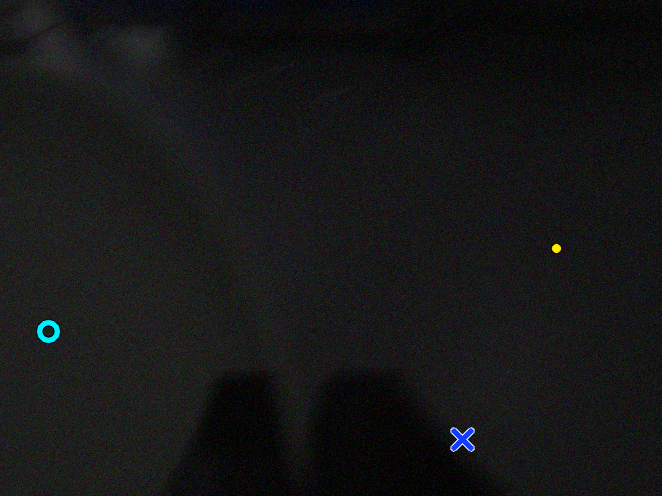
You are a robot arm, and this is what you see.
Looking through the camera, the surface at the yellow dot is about 1.53 m away.
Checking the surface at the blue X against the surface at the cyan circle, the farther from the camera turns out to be the surface at the blue X.
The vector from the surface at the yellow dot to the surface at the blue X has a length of 0.56 m.
